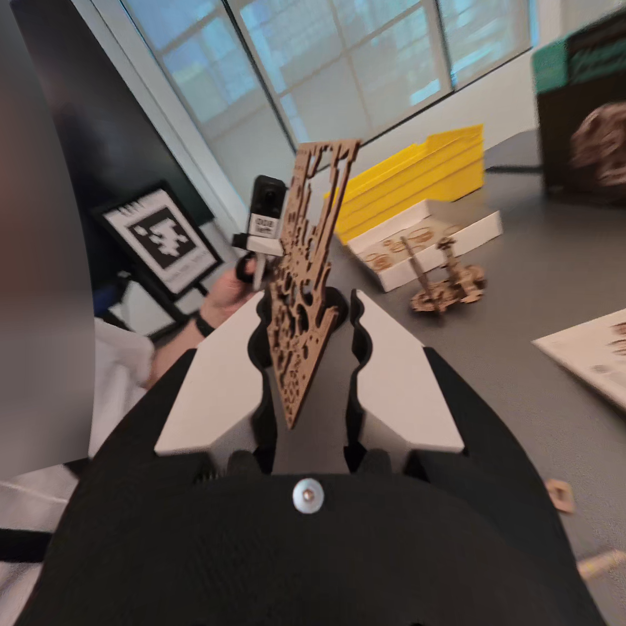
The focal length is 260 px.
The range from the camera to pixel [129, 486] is 5.5 cm.
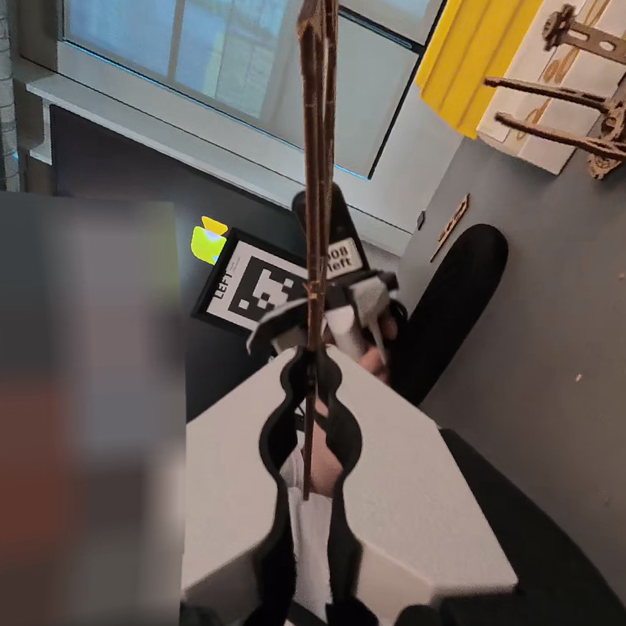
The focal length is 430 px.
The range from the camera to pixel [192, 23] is 281.3 cm.
